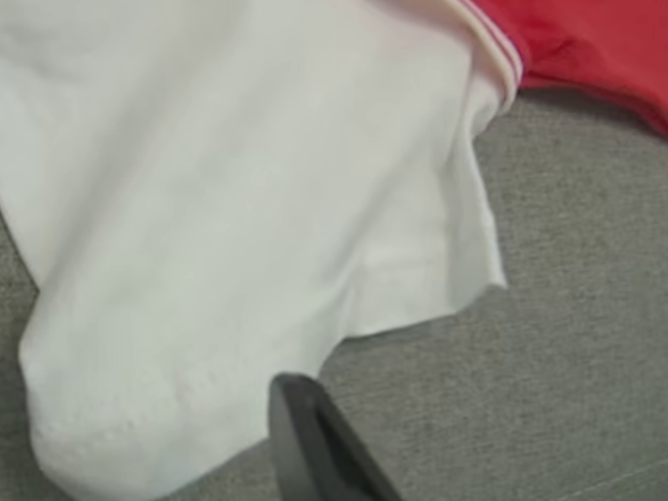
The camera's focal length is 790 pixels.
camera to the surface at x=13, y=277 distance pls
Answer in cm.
12.0 centimeters or so.

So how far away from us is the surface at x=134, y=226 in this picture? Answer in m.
Roughly 0.132 meters from the viewpoint.

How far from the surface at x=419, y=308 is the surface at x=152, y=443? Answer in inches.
About 2.8 inches apart.

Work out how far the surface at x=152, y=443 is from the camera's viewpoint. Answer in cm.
It's roughly 12.4 centimeters from the lens.

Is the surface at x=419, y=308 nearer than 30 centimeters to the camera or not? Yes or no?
Yes.

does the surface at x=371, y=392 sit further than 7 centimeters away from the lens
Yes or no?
Yes.

